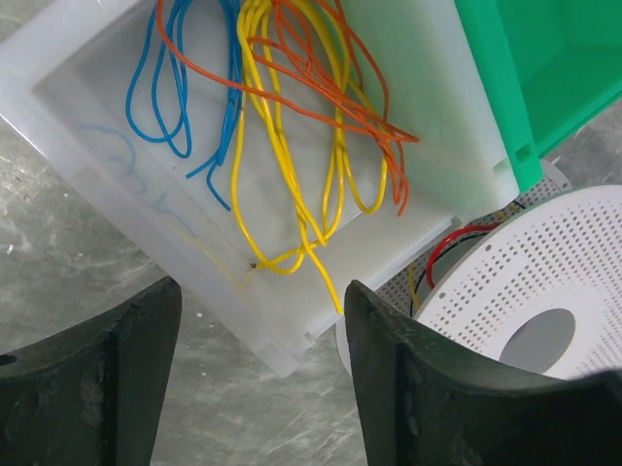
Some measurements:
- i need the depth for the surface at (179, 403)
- 25.5 centimeters.
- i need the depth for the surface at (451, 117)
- 15.6 centimeters.
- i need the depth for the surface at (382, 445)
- 9.8 centimeters.
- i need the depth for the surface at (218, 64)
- 18.2 centimeters.
